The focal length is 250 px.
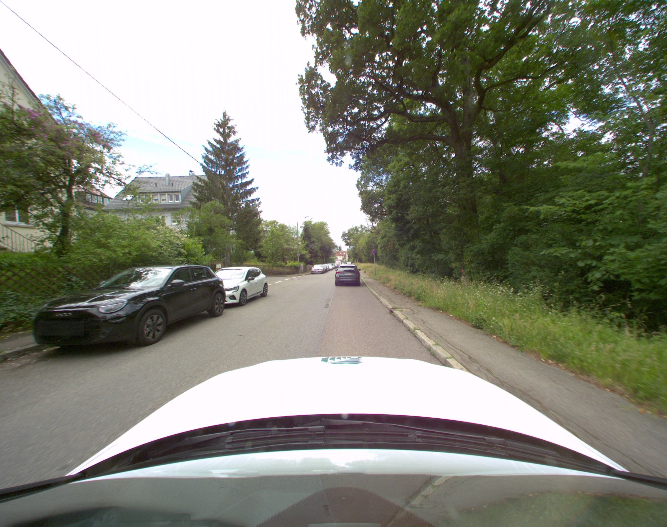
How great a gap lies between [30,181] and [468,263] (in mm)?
16018

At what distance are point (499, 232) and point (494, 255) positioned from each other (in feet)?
6.65

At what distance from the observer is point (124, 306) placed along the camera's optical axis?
4455 millimetres

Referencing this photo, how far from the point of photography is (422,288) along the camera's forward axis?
31.3 feet

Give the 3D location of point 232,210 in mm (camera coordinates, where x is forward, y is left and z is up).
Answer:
(26558, 11215, 5436)

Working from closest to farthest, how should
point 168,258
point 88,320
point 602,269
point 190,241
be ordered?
1. point 88,320
2. point 602,269
3. point 168,258
4. point 190,241

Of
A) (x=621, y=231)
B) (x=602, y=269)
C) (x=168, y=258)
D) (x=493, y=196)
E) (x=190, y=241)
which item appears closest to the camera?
(x=602, y=269)

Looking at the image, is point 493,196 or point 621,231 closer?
point 621,231

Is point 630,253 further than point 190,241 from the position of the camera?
No

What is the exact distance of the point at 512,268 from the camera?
886 centimetres

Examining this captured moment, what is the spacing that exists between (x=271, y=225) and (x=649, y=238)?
3654 cm

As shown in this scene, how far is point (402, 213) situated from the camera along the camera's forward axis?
63.4 feet

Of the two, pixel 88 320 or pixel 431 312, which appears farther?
pixel 431 312

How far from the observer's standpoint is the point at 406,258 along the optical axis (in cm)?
2803

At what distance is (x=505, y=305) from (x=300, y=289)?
11183mm

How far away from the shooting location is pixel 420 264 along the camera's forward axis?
2312 cm

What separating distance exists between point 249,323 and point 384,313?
3.90 metres

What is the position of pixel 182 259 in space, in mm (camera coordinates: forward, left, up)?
(10763, 6711, 106)

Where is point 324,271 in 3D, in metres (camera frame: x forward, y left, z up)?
(39.60, 2.16, -1.49)

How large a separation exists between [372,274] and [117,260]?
813 inches

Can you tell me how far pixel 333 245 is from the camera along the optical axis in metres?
72.1

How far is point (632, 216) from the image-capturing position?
6372 millimetres

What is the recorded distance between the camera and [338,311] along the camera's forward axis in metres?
7.94
